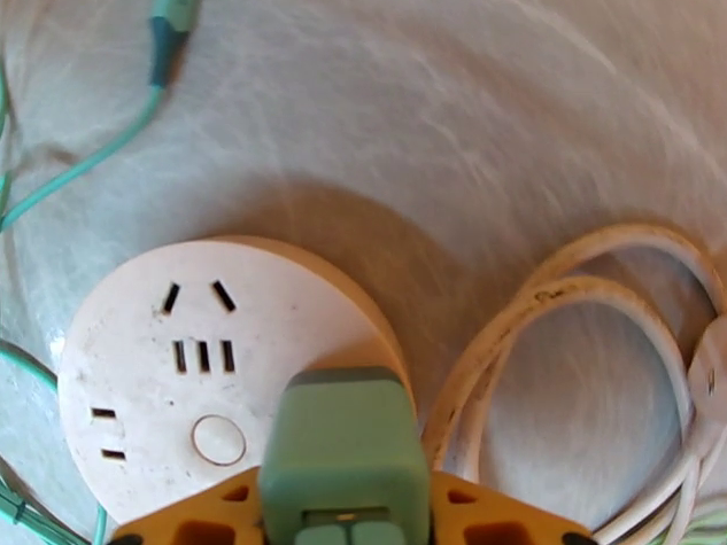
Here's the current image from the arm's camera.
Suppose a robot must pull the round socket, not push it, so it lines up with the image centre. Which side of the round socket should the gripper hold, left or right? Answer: right
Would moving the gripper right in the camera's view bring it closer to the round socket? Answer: no
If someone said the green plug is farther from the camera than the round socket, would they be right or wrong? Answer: wrong
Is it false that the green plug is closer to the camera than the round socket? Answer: no
